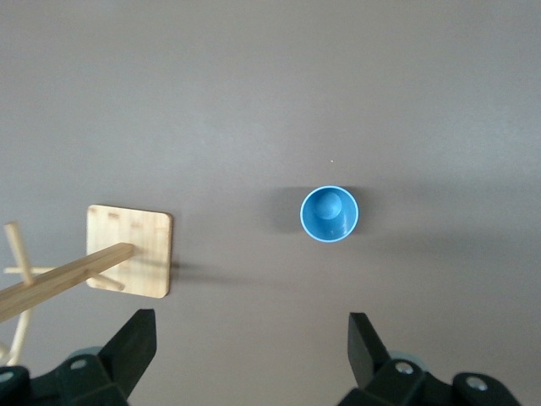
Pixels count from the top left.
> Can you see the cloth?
no
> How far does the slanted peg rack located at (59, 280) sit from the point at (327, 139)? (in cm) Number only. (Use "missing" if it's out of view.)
43.8
